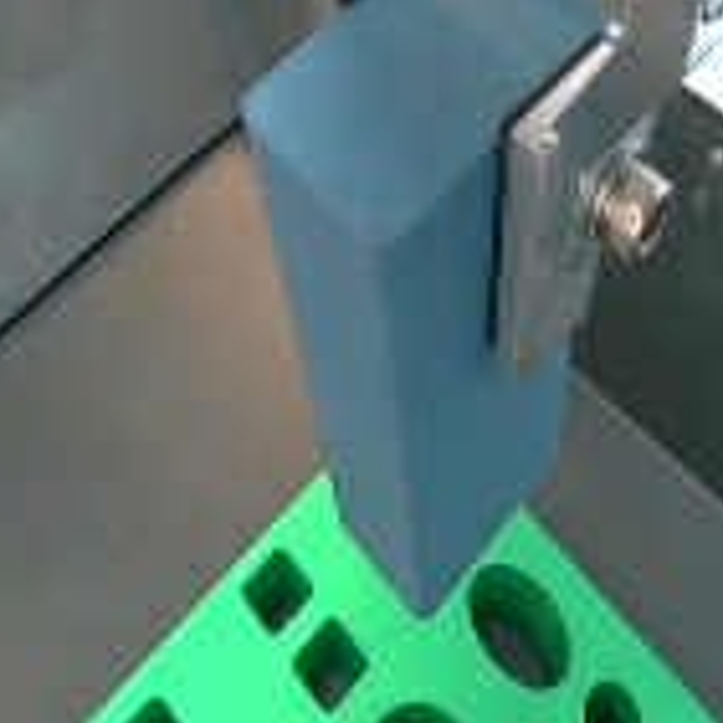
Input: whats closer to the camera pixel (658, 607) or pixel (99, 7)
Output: Pixel (658, 607).
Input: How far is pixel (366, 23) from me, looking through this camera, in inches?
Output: 5.1in.
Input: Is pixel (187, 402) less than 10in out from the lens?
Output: No.
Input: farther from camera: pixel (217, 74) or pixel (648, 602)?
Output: Pixel (217, 74).
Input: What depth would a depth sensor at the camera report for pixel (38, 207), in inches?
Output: 21.2in.
